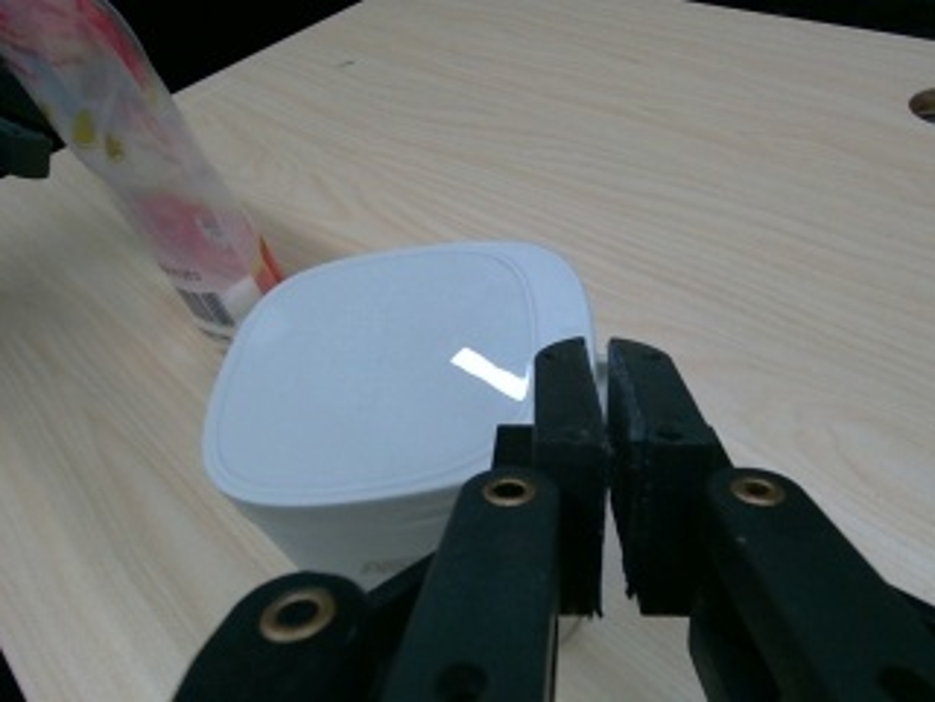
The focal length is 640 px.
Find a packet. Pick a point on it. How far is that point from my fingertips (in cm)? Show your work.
Where the fingertips would meet: pixel (592, 387), depth ~ 11.2 cm
Packet: pixel (62, 39), depth ~ 20.0 cm
Ahead = object depth - fingertip depth = 20.0 - 11.2 = 8.8 cm
Right of the fingertips ~ -16.1 cm
Down from the fingertips ~ -10.5 cm
Straight-line distance = sqrt(ahead**2 + right**2 + down**2) = sqrt(8.8**2 + (-16.1)**2 + (-10.5)**2) = 21.1 cm
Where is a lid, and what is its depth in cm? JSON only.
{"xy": [372, 378], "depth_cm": 14.2}
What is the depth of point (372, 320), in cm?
15.4
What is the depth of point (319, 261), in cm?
36.0
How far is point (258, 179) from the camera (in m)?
0.429
